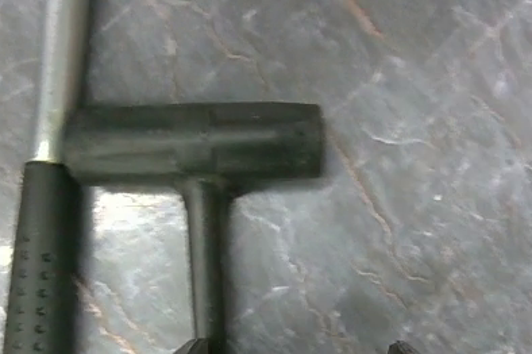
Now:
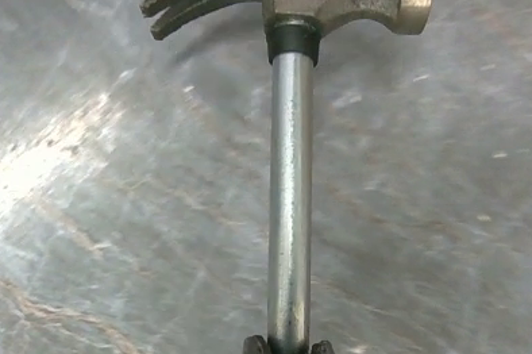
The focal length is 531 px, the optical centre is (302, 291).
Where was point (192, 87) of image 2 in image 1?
[341, 313]
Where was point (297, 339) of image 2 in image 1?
moved
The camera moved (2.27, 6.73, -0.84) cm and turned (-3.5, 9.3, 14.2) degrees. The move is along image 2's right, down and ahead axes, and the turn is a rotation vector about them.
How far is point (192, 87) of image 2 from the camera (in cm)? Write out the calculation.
Same point in image 1: (341, 313)
Lens distortion: small
Without the rotation = (341, 313) rotated by (3.5, -9.3, -14.2) degrees = (256, 281)
Disparity in y = 281 - 87 = 194 px
Pixels from centre = 281 - 291 = -10 px
Depth = (focal length × move down - pixels from centre × move ahead) / disparity = (531 × 6.73 - (-10) × (-0.84)) / 194 = (3573.63 - 8.4) / 194 = 3565.23 / 194 = 18.4 cm
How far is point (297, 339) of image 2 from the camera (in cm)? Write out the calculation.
Same point in image 1: it moved, so can't triangulate
Depth by eye ≈ 13.7 cm
